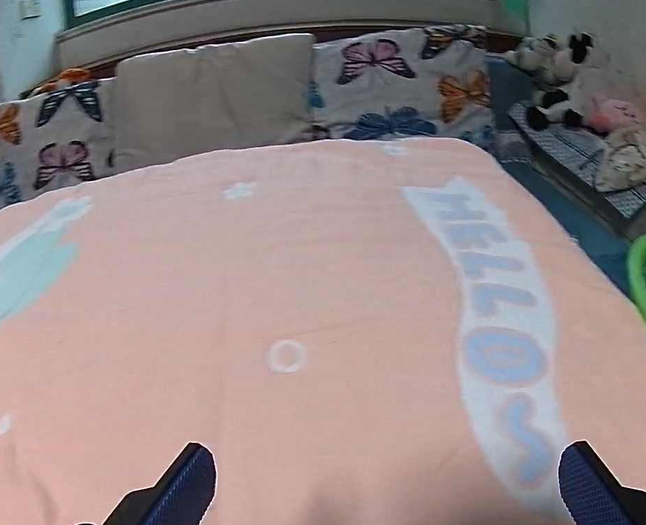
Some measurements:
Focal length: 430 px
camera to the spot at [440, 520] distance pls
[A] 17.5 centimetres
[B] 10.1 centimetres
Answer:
[A]
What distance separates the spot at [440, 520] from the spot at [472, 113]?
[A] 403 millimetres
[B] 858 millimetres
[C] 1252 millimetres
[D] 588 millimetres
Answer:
[C]
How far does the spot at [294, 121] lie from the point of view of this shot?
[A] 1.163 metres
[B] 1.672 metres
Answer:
[A]
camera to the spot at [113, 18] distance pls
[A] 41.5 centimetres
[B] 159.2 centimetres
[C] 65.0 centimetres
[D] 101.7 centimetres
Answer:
[B]
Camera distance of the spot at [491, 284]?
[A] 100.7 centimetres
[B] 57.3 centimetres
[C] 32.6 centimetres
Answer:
[C]
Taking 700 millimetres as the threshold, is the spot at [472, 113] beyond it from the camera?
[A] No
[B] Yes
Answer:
[B]
